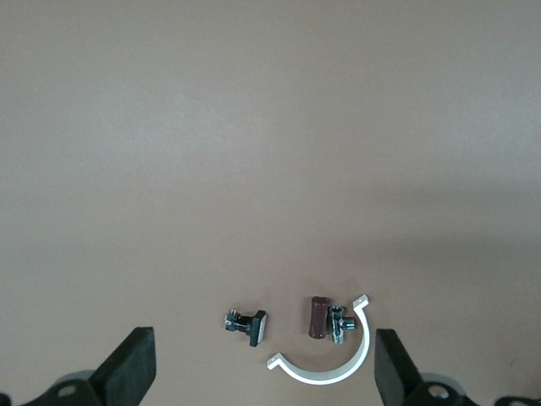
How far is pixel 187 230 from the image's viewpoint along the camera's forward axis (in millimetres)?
610

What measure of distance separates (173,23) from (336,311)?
0.510m

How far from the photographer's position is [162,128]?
59.3 centimetres

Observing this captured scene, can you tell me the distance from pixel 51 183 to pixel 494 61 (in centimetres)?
71.3

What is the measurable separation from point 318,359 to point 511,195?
405 mm

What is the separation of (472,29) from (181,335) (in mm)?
660

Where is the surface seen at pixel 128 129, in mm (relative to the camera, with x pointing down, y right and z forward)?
(-115, -222, 598)

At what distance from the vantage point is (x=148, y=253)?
2.034 feet

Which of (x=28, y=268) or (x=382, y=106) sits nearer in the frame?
(x=382, y=106)

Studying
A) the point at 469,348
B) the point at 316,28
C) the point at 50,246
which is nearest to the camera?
the point at 316,28

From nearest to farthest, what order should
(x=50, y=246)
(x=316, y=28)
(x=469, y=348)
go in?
(x=316, y=28) < (x=469, y=348) < (x=50, y=246)

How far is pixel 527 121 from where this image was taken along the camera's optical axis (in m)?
0.542

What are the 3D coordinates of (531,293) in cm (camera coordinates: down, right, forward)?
(14.6, 42.0, 57.4)

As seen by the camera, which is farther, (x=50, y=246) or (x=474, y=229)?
(x=50, y=246)

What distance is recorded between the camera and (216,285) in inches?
24.29

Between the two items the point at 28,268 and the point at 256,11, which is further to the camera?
the point at 28,268

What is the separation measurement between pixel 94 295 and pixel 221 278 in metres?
0.221

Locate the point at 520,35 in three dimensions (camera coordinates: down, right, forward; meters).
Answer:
(-0.245, 0.365, 0.528)

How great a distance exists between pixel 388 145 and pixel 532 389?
476 millimetres

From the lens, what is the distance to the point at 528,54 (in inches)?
20.86

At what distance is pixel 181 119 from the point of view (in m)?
0.588

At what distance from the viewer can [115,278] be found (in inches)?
24.85

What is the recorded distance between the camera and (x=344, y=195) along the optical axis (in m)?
0.580
